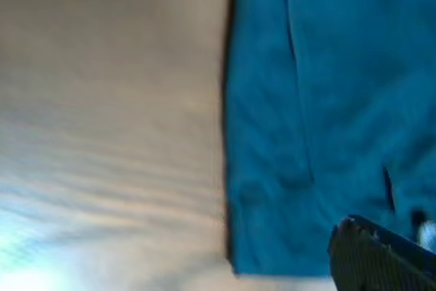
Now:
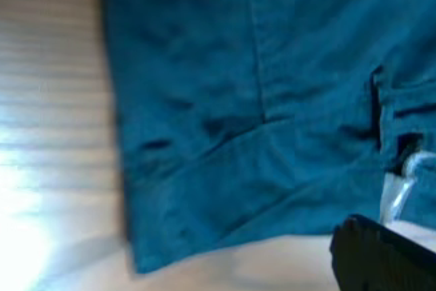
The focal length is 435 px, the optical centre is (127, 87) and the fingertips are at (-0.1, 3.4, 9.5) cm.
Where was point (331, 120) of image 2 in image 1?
[358, 189]
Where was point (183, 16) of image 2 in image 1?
[266, 111]
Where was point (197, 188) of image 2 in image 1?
[276, 218]
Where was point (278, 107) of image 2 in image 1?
[322, 175]
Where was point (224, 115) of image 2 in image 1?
[290, 175]
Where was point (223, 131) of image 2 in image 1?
[290, 185]
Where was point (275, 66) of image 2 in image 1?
[318, 148]
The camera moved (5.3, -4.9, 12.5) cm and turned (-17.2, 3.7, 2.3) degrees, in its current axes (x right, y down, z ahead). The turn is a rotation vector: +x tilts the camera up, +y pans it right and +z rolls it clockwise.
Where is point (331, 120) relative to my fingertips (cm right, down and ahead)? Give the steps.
In image 1: (358, 189)
Lens distortion: small
With the camera's turn undone = (358, 189) rotated by (17.2, -3.7, -2.3) degrees = (320, 47)
Shift in y = 47 - 120 = -73 px
Pixels from centre = 47 - 87 = -40 px
Depth = (focal length * move down - pixels from centre * move ahead) / shift = (435 * (-4.9) - (-40) * 12.5) / (-73) = (-2131.5 - (-500)) / (-73) = -1631.5 / (-73) = 22.3 cm
Right of the camera = (x - centre x) * depth / focal length = (331 - 127) * 22.3 / 435 = 10.5 cm
Down from the camera = (y - centre y) * depth / focal length = (120 - 87) * 22.3 / 435 = 1.7 cm
Offset = (right, down, depth) - fingertips = (10.5, 1.7, 22.3) - (-0.1, 3.4, 9.5) = (10.6, -1.7, 12.8) cm
Would closing now pinch that exact spot? no
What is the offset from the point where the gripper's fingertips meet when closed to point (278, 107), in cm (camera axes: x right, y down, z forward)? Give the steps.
In image 1: (322, 175)
Lens distortion: small
With the camera's turn undone = (322, 175) rotated by (17.2, -3.7, -2.3) degrees = (288, 35)
Shift in y = 35 - 107 = -72 px
Pixels from centre = 35 - 87 = -52 px
Depth = (focal length * move down - pixels from centre * move ahead) / shift = (435 * (-4.9) - (-52) * 12.5) / (-72) = (-2131.5 - (-650)) / (-72) = -1481.5 / (-72) = 20.6 cm
Right of the camera = (x - centre x) * depth / focal length = (278 - 127) * 20.6 / 435 = 7.2 cm
Down from the camera = (y - centre y) * depth / focal length = (107 - 87) * 20.6 / 435 = 0.9 cm
Offset = (right, down, depth) - fingertips = (7.2, 0.9, 20.6) - (-0.1, 3.4, 9.5) = (7.3, -2.5, 11.1) cm
Would closing now pinch that exact spot? no
